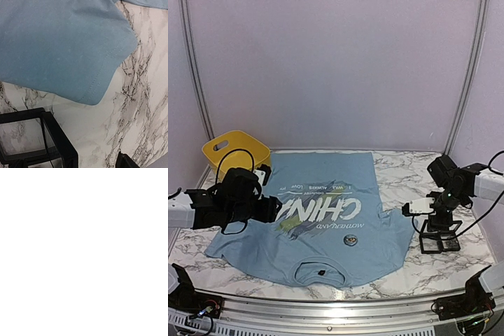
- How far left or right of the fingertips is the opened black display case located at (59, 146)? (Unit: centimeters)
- Left 0.7 cm.
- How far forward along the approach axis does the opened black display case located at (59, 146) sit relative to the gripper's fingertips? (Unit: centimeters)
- 0.7 cm.
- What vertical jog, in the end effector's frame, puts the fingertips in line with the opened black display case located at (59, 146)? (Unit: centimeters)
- Up 1.6 cm.
